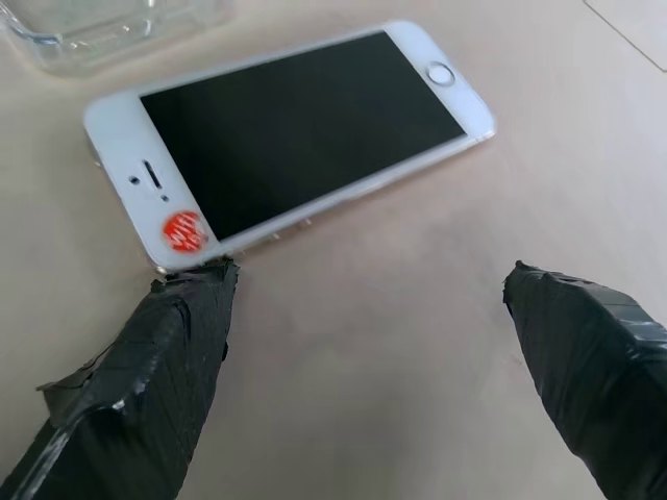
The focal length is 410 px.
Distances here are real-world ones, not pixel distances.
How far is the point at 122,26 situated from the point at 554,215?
153 mm

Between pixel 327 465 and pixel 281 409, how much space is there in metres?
0.015

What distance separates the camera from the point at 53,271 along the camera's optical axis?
96 mm

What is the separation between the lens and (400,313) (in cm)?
11.1

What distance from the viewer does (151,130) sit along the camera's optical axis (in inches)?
4.46

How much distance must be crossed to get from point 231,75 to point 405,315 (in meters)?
0.090

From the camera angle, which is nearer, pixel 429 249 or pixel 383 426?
pixel 383 426

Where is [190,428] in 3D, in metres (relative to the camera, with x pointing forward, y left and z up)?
(0.070, 0.024, -0.031)

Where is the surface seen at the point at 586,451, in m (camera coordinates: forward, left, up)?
(0.068, -0.043, -0.034)

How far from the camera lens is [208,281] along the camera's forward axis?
0.090m

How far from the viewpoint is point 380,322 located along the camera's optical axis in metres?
0.109

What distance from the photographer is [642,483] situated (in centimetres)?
6.0

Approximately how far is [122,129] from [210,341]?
0.068m

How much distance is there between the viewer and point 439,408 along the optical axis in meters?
0.100

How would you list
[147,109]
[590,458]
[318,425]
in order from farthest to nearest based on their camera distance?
1. [147,109]
2. [318,425]
3. [590,458]

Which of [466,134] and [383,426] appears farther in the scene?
[466,134]

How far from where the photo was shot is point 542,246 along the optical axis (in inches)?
5.13
